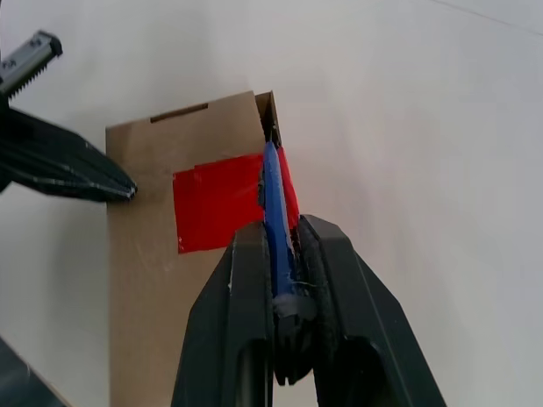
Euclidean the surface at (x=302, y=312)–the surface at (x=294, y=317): 0.002m
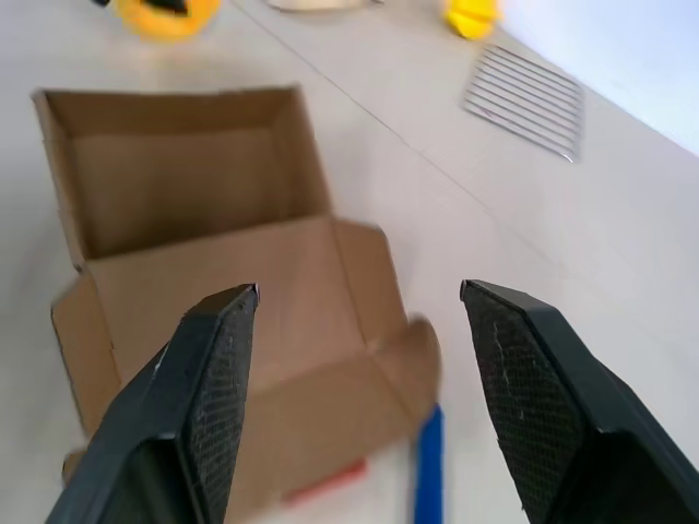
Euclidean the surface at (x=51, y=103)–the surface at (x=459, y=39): 0.543m
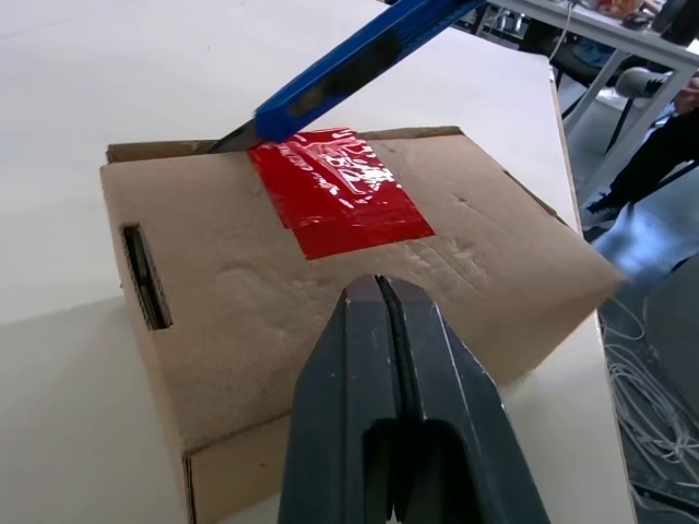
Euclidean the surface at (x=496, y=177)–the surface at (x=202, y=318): 0.125m
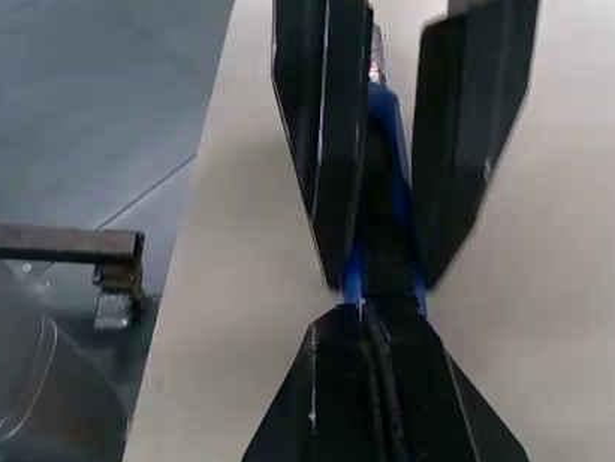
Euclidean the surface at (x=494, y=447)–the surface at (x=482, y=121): 0.054m
